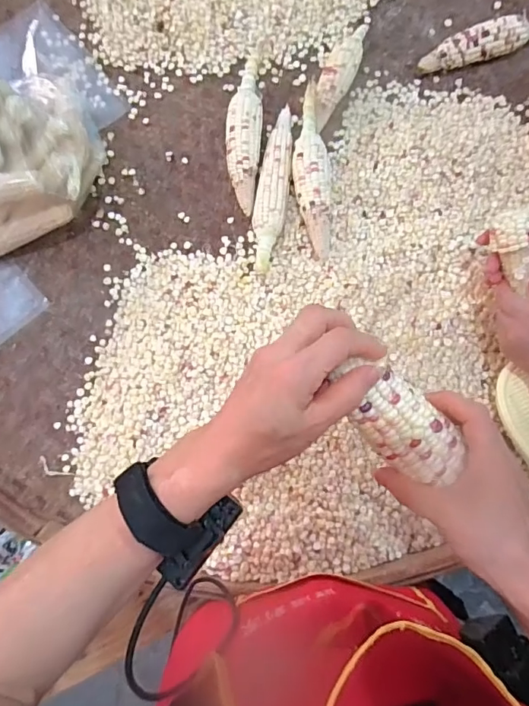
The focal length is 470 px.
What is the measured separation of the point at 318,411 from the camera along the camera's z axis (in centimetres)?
27.6

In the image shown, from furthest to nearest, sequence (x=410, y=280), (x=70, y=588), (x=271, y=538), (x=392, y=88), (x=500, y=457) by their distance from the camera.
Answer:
(x=392, y=88) > (x=410, y=280) > (x=271, y=538) > (x=500, y=457) > (x=70, y=588)

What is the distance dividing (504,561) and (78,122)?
696mm

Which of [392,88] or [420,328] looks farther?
[392,88]

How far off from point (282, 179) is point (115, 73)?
0.323 metres

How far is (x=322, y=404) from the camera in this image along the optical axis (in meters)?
0.277

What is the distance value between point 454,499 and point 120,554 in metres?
0.209

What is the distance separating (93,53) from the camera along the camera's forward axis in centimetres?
72.0

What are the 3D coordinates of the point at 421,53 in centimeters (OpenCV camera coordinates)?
(24.2, -46.1, 72.4)

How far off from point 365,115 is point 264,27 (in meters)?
0.207

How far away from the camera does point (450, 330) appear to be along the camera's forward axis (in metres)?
0.623

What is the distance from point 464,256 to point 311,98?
0.306 meters

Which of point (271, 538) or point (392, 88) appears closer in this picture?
point (271, 538)

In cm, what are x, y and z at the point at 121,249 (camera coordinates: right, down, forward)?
(-20.7, -15.0, 67.7)

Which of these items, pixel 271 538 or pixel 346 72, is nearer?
pixel 271 538

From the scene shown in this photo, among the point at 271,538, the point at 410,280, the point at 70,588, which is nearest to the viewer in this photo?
the point at 70,588

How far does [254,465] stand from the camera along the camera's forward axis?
0.279 meters

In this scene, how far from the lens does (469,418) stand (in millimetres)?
304

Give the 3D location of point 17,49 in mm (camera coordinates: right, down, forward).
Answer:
(-383, -470, 727)

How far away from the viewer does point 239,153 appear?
0.637m

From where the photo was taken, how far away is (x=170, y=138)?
27.37 inches

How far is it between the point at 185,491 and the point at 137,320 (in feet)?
1.319

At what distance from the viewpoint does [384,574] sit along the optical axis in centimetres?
57.2
